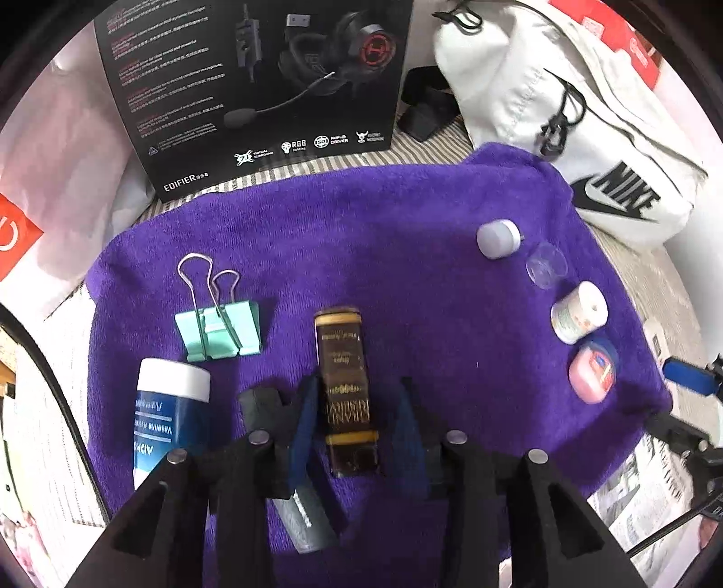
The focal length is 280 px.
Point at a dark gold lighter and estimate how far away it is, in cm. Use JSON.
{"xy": [352, 438], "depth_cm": 10.8}
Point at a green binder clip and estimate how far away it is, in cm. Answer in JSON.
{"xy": [219, 331], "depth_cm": 12.1}
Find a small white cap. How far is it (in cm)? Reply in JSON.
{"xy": [164, 376], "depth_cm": 9.0}
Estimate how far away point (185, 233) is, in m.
0.134
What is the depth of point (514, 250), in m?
0.156
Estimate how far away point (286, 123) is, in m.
0.165
